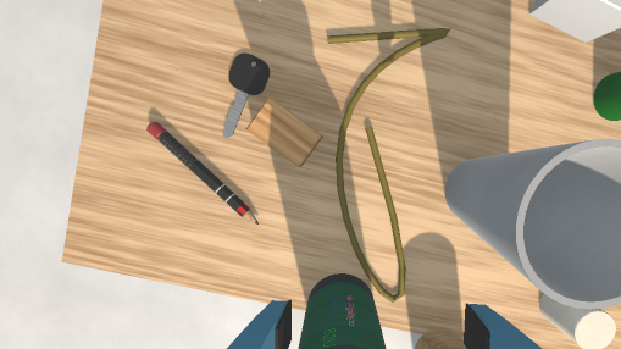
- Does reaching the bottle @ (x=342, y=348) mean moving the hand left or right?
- Left.
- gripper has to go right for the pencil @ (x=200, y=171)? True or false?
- False.
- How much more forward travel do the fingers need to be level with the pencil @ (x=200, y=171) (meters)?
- 0.082m.
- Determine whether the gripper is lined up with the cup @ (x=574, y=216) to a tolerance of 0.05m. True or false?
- False.
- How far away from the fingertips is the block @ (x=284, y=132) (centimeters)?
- 12.1cm.
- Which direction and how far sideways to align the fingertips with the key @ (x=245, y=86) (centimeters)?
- 8.3cm left.
